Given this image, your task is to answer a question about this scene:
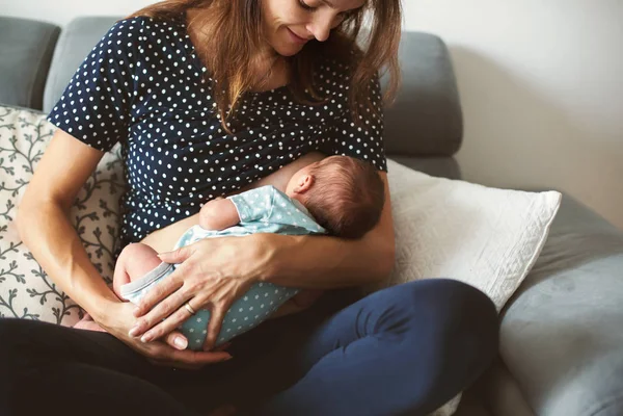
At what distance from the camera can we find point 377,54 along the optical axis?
4.33 ft

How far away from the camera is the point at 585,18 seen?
1884 mm

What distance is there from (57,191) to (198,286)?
0.36m

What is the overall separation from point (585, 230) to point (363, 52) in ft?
2.23

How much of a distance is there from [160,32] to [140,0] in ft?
2.27

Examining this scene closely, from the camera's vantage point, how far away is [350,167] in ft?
3.80

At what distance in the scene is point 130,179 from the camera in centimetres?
129

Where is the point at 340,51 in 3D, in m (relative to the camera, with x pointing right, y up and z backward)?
(0.06, 0.35, -1.39)

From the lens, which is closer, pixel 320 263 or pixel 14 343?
pixel 14 343

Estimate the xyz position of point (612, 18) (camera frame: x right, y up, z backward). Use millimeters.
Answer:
(926, 584, -1891)

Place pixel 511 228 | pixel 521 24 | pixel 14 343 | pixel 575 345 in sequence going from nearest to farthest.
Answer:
pixel 14 343, pixel 575 345, pixel 511 228, pixel 521 24

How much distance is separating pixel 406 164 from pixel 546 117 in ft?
1.96

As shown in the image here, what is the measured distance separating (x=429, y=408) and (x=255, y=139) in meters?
0.62

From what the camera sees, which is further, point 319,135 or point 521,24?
point 521,24

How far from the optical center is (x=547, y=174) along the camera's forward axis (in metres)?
2.09

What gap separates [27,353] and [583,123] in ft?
5.92

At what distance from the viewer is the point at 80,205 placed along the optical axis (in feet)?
4.19

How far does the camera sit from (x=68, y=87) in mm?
1193

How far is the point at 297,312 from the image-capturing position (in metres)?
1.24

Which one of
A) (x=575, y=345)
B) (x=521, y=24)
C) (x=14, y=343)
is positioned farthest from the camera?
(x=521, y=24)

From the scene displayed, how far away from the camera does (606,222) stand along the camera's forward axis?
158 cm

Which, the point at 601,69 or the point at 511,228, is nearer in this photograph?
the point at 511,228

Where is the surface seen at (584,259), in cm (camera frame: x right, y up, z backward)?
(58, -11, -131)
